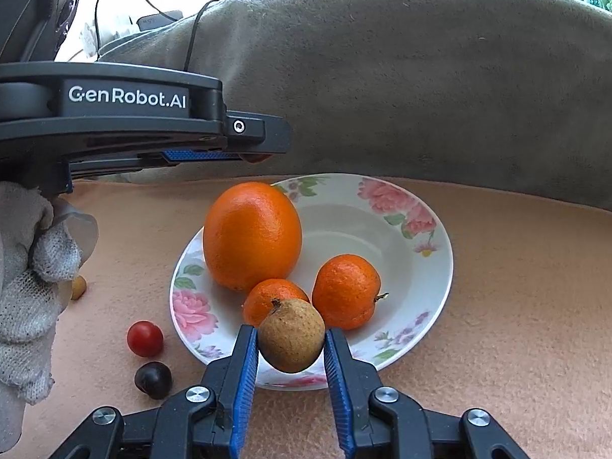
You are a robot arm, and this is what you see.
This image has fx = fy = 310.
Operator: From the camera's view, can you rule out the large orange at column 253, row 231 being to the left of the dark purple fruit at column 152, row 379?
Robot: yes
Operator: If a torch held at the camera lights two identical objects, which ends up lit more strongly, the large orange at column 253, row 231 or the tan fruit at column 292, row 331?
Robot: the tan fruit
